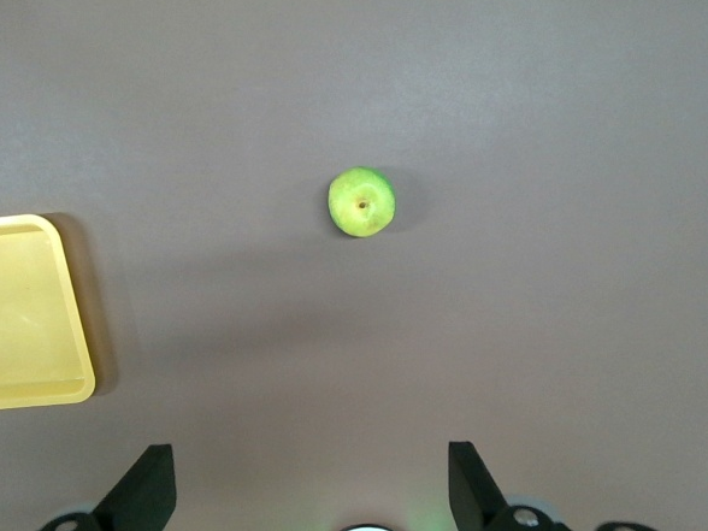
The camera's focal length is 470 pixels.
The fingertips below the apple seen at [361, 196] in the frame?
yes
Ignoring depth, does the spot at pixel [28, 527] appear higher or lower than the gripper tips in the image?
lower
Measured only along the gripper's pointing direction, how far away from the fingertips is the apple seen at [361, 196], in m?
0.375
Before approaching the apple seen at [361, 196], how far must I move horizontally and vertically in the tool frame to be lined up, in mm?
right 36; up 113
